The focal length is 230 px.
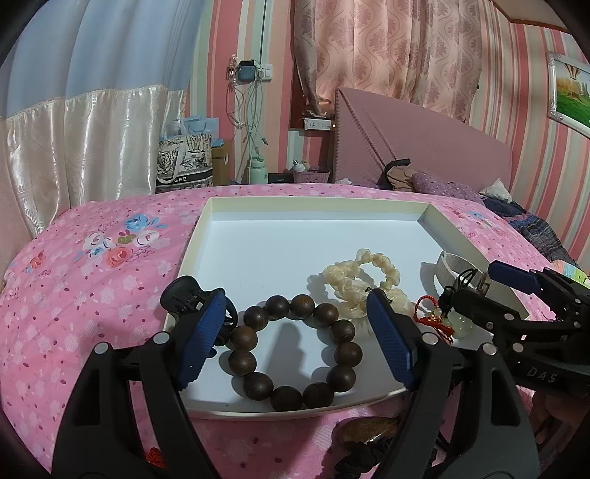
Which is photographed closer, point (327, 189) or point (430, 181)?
point (327, 189)

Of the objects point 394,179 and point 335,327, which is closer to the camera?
point 335,327

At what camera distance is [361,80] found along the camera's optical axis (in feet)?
3.351

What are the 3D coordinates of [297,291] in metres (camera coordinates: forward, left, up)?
(0.200, -0.002, -0.050)

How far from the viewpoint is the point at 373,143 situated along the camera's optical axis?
3.657ft

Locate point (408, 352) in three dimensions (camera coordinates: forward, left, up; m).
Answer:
(0.066, -0.040, -0.041)

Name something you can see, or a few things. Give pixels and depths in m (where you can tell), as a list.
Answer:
- shallow white tray (295,206): 0.290 m
- pink floral bedspread (92,294)
- wooden bead bracelet (291,349)

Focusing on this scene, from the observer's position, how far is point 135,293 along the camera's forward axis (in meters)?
0.171

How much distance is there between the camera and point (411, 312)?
0.178 m

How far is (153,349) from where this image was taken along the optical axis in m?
0.062

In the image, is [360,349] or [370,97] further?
[370,97]

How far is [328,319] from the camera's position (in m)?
0.159

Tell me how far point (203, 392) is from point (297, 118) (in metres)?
1.227

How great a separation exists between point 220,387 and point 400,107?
143.7 cm

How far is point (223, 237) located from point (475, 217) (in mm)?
477

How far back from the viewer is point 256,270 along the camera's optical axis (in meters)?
0.218

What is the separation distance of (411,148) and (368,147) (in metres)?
0.306

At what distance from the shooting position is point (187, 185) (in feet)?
2.425
